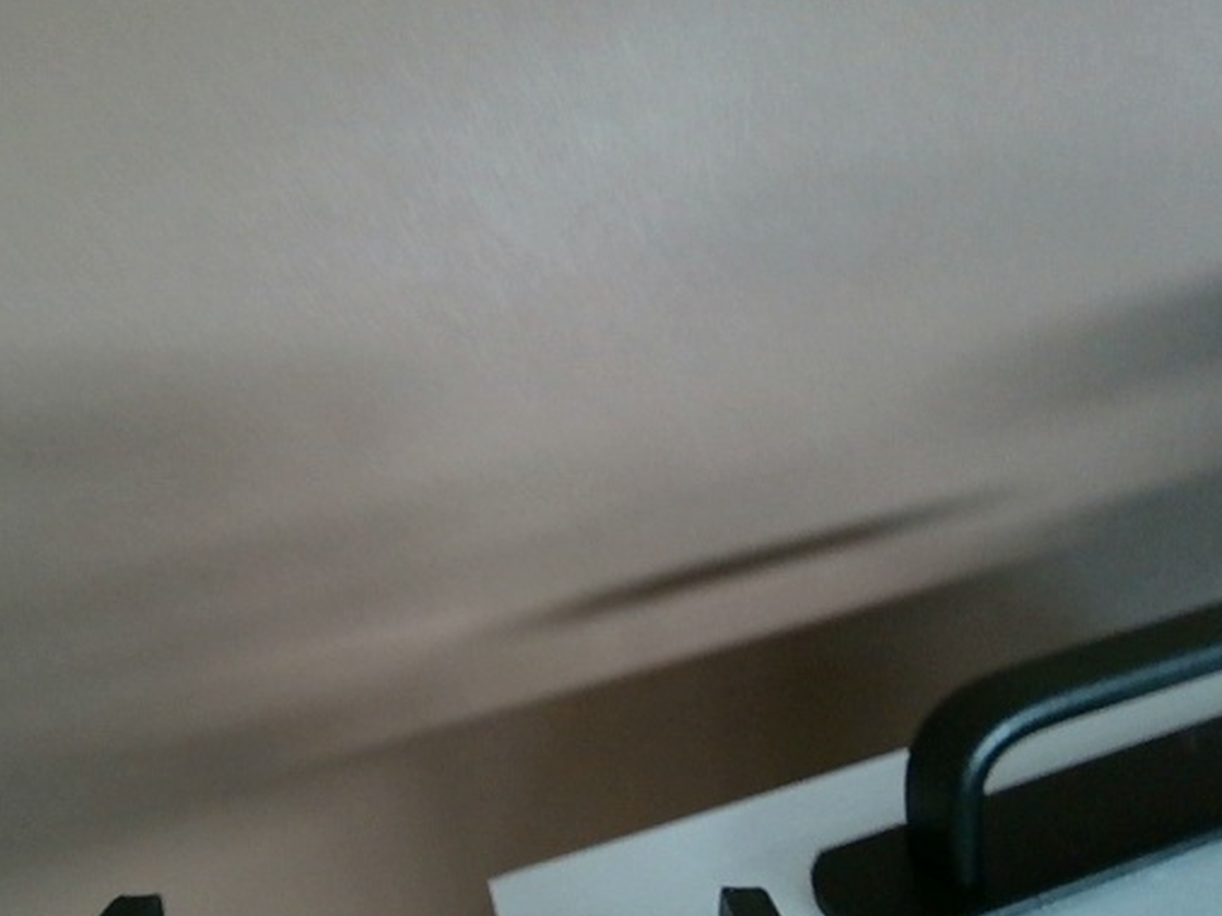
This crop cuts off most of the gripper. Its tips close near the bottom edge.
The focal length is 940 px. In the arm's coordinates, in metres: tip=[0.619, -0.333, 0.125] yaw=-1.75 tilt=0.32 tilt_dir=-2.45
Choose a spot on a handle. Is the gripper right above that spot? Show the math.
Handle: at (1025, 700)
Where the gripper would land: (367, 637)
Error right in the picture ≈ 0.098 m
Error up in the picture ≈ 0.036 m (measured parallel to the ground, though from here the point appears below the landing spot)
Picture right, in the arm's axes = (cos(yaw), sin(yaw)) = (cos(-1.75), sin(-1.75)) = (-0.178, -0.984)
Picture up, in the arm's axes = (-sin(yaw), cos(yaw)) = (0.984, -0.178)
Move = error right × picture right + error up × picture up = 0.098 × (-0.178, -0.984) + 0.036 × (0.984, -0.178) = (0.018, -0.103) m
New position = tip + move = (0.619, -0.333) + (0.018, -0.103) = (0.637, -0.436) m
Length of the move = √(0.018² + (-0.103)²) = 0.105 m
Lined up (within 0.02 m)? 0.105 ≥ 0.02, so no
